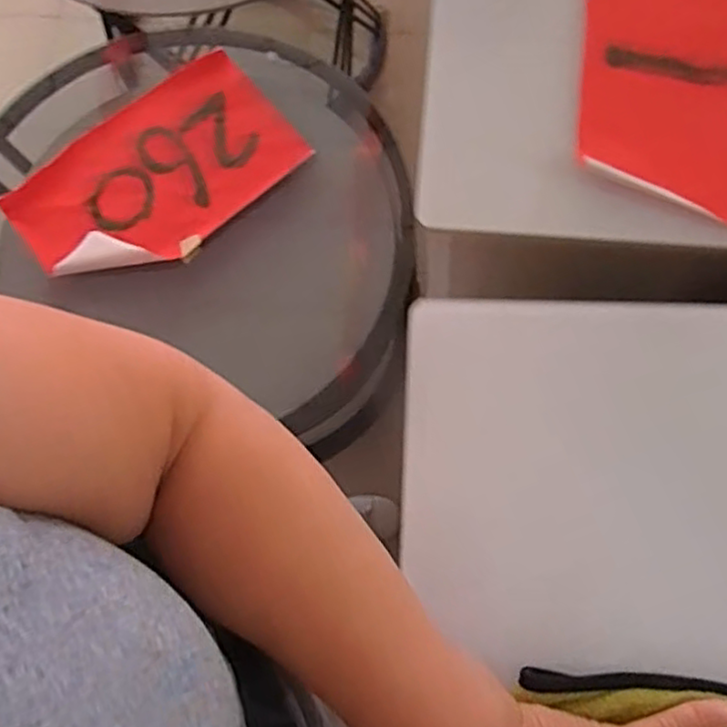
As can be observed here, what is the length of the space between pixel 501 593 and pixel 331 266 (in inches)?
25.46

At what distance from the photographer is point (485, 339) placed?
1.261ft

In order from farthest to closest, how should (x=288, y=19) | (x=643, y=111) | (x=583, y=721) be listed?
1. (x=288, y=19)
2. (x=643, y=111)
3. (x=583, y=721)

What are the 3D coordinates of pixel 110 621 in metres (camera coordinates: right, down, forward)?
(-0.078, 0.080, 0.223)

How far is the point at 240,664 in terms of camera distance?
0.329 metres

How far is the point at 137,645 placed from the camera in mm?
224

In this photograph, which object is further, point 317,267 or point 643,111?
point 317,267

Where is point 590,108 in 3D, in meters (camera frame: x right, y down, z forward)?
(0.148, -0.166, 0.412)

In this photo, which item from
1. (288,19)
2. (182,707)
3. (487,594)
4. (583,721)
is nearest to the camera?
(182,707)

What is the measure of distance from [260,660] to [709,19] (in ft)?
1.584

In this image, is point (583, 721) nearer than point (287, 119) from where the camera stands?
Yes

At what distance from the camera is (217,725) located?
9.10 inches

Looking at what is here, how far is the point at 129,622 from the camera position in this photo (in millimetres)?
228

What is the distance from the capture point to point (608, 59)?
0.418 meters

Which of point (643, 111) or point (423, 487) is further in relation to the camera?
point (643, 111)

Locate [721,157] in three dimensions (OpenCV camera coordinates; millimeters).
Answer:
(233, -134, 403)

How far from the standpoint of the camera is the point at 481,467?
370mm

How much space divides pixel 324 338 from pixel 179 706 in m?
0.694

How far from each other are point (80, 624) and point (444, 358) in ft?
0.743

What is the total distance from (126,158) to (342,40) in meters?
0.581

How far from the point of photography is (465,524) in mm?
362

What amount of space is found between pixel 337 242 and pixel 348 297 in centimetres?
9.0

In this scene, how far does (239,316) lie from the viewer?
0.919m
